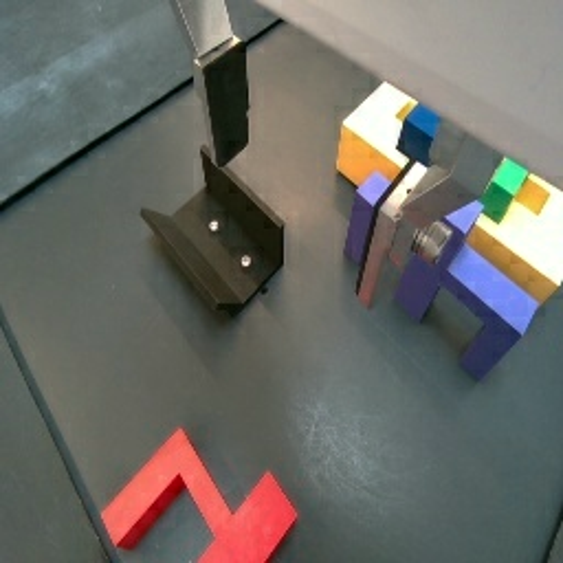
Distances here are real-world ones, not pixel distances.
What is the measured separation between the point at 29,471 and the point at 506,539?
0.35m

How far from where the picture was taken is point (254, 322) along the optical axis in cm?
33.0

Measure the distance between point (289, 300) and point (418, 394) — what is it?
0.13m

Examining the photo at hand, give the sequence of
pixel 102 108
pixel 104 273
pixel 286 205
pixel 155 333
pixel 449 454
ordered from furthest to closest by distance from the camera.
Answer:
pixel 102 108, pixel 286 205, pixel 104 273, pixel 155 333, pixel 449 454

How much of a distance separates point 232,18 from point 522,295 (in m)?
0.47

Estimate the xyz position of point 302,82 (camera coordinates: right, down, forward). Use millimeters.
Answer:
(39, -215, 493)

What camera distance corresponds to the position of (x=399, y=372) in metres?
0.31

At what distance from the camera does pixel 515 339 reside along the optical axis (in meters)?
0.26

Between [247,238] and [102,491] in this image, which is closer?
[102,491]

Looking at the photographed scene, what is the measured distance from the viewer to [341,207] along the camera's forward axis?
39.2 centimetres

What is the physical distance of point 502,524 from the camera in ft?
0.84

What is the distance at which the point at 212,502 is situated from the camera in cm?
23.7

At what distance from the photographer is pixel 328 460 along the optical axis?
0.910 ft

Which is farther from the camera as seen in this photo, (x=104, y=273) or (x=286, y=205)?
(x=286, y=205)

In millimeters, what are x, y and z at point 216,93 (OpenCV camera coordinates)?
(-25, -60, 145)

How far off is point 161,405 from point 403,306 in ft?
0.77

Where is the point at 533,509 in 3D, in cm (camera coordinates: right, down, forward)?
(19.9, 13.2, 26.2)

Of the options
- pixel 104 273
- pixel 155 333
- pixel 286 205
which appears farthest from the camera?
pixel 286 205

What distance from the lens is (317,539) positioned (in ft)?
0.83

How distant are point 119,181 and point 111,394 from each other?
0.661ft

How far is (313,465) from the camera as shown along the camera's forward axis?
0.28m

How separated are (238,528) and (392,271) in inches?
9.20
